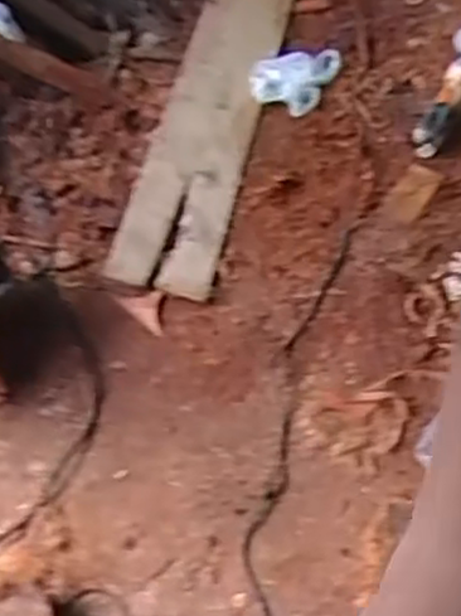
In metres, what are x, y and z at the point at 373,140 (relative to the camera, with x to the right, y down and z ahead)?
(0.293, -0.342, 1.819)

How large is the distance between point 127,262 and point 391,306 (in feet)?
1.577

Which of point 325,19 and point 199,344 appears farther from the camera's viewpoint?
point 325,19

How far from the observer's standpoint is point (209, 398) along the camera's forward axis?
1.511 meters

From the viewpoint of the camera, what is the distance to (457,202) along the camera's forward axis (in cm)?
170.0

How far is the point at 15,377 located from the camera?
5.151ft

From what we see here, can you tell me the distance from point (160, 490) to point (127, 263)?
0.419 m

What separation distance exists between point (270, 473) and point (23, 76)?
100.3 cm

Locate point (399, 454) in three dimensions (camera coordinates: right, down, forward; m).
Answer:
(0.279, 0.241, 1.445)

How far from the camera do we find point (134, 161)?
1.795m

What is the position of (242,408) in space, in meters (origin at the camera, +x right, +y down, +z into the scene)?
(0.021, 0.171, 1.506)

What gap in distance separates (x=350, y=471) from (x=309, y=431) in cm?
9.7

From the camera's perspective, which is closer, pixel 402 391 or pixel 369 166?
pixel 402 391

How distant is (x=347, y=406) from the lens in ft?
4.933

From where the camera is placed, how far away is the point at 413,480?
140.8 centimetres

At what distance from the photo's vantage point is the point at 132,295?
1.614 m

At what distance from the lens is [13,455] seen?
4.982ft

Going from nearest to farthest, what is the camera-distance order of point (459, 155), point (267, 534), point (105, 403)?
1. point (267, 534)
2. point (105, 403)
3. point (459, 155)

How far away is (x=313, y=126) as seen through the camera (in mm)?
1840

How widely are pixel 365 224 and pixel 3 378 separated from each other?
28.30 inches

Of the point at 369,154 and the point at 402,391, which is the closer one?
the point at 402,391

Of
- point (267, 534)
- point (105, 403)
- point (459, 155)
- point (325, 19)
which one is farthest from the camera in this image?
point (325, 19)

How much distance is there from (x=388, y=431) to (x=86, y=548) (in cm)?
52.2
